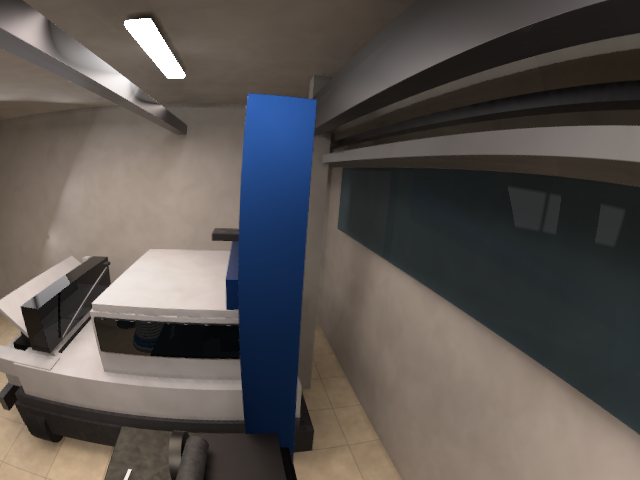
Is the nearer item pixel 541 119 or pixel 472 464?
pixel 541 119

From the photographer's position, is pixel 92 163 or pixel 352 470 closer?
pixel 352 470

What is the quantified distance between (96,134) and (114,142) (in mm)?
381

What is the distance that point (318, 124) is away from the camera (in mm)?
2526

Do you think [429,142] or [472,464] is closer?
[429,142]

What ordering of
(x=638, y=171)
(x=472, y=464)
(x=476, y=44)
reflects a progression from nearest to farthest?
(x=638, y=171) → (x=476, y=44) → (x=472, y=464)

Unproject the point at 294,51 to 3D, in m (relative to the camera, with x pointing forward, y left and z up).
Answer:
(2.175, 0.207, 1.534)

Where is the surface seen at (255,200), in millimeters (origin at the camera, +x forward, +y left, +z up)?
(1064, 228, 139)

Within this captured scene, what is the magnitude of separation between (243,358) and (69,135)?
496.3 centimetres

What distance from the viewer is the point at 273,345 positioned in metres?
1.21

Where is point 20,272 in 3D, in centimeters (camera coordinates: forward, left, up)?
(377.0, 558.0, -60.5)

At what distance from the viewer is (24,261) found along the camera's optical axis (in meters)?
3.77

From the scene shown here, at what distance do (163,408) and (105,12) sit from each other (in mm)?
2908

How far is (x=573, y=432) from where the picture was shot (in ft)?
2.78

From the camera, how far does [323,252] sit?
5067 mm

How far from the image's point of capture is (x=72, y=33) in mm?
1331

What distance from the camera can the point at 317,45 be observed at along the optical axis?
79.98 inches

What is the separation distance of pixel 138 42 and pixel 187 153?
268.2 cm

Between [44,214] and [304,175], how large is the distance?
5354mm

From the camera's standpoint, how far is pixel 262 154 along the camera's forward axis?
1.03 metres

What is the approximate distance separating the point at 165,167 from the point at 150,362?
10.270ft

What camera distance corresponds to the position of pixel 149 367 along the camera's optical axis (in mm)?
2055

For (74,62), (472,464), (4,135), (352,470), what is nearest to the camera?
(74,62)
